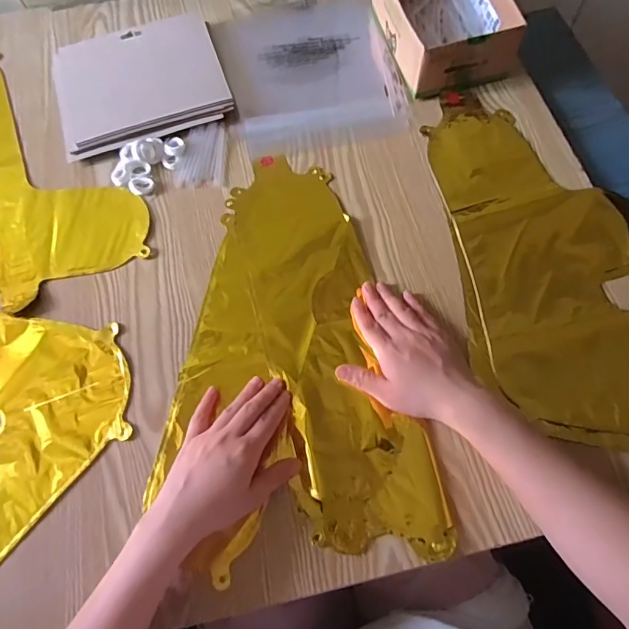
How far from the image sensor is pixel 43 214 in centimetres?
54.9

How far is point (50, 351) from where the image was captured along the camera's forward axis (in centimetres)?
48.5

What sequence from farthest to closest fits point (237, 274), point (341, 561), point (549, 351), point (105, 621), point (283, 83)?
point (283, 83)
point (237, 274)
point (549, 351)
point (341, 561)
point (105, 621)

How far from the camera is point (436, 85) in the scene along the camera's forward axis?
22.16 inches

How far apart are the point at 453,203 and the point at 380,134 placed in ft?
0.418

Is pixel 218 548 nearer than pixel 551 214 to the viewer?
Yes

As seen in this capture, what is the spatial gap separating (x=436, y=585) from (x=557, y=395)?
23.9 centimetres

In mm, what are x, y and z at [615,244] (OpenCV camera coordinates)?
(316, -73, 494)

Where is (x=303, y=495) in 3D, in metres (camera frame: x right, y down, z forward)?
(-0.009, 0.160, 0.416)

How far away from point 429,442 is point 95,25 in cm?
70.5

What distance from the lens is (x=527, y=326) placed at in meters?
0.466

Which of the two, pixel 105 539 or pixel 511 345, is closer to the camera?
pixel 105 539

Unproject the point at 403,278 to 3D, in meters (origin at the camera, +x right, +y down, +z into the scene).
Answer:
(0.094, -0.037, 0.494)

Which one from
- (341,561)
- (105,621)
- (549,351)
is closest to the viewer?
(105,621)

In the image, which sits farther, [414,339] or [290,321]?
[290,321]

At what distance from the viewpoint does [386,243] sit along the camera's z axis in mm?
511

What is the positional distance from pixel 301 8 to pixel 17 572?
74.4 centimetres

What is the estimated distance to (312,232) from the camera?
1.691ft

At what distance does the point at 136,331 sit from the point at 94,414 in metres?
0.090

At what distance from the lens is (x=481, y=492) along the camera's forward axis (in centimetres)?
41.2

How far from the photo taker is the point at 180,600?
1.280 feet

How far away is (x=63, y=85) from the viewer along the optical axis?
60.6 cm

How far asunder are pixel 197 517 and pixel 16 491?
0.195m
